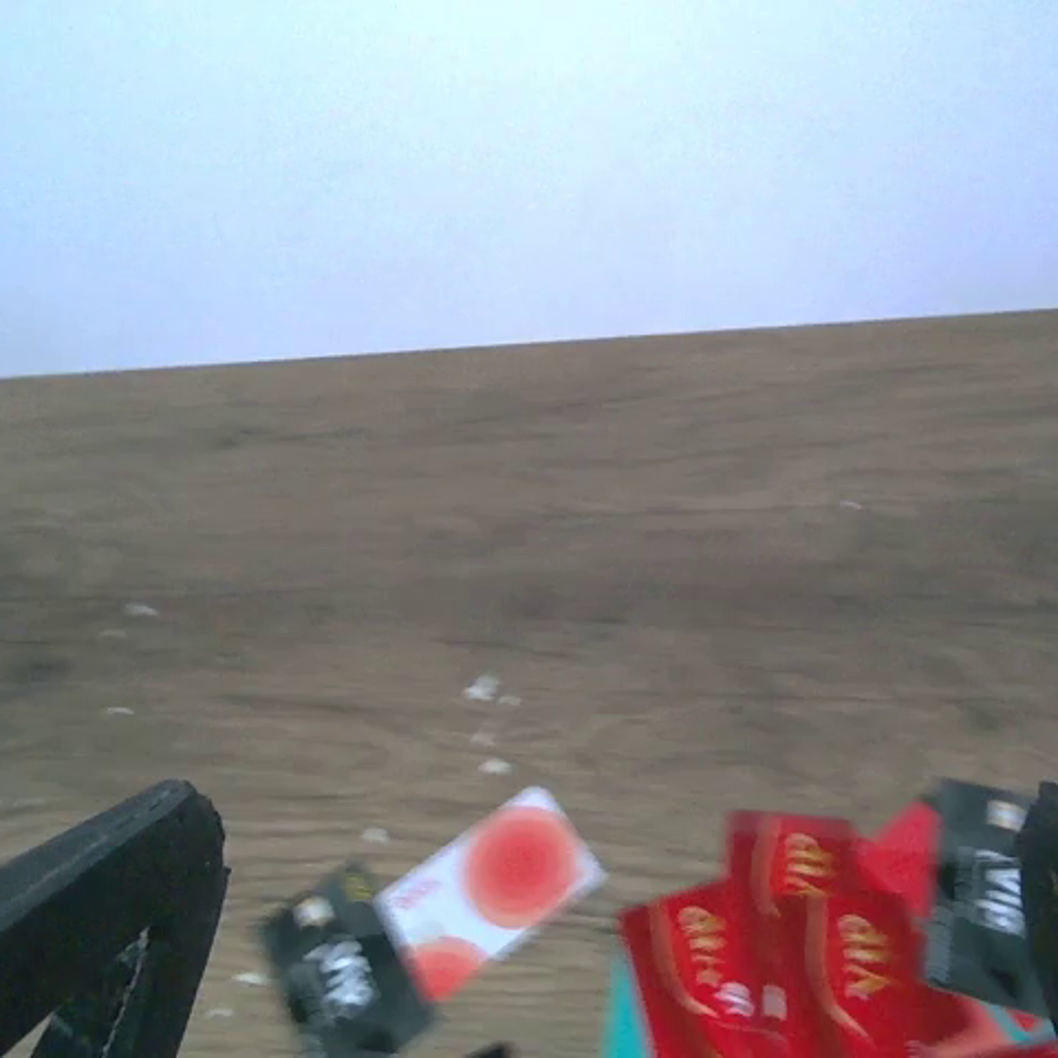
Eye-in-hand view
The arm nudges the red circle at pixel (519,869) directly toward the black card at pixel (975,953). In which image direction does the red circle at pixel (519,869) move, right or left? Format: JSON
=> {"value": "right"}
From the camera's view, to catch the black card at pixel (975,953) before it topples sideways into the red circle at pixel (519,869), put the support on its left or right side? Format: JSON
=> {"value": "left"}
